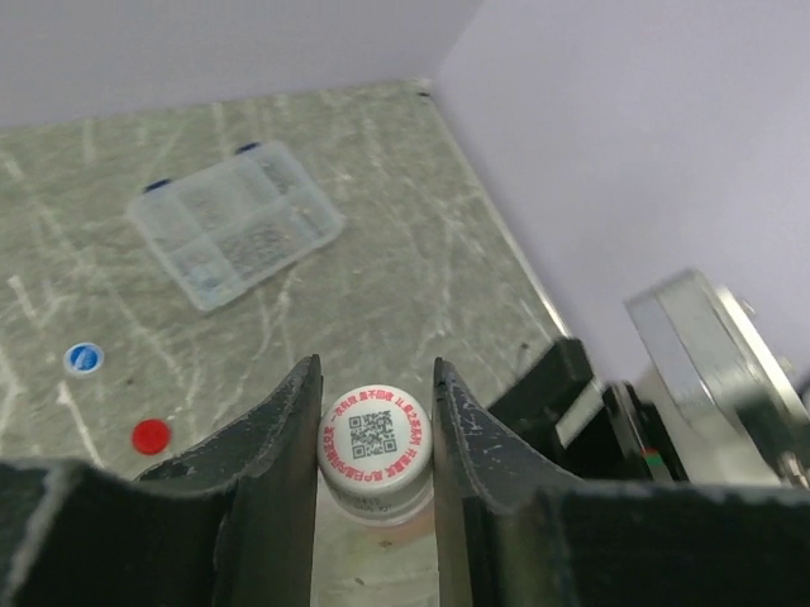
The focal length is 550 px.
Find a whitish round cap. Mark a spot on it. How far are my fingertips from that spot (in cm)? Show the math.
Where the fingertips would meet: pixel (383, 371), depth ≈ 14.9 cm
Whitish round cap: pixel (375, 439), depth ≈ 11.8 cm
Forward = object depth − fingertip depth = 11.8 − 14.9 = -3.1 cm
Right of the fingertips ≈ -0.1 cm
Down from the fingertips ≈ 1.1 cm
Straight-line distance = √(forward² + right² + down²) = √((-3.1)² + (-0.1)² + 1.1²) = 3.3 cm
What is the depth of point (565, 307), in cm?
85.7
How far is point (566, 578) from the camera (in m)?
0.03
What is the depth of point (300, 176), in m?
0.66
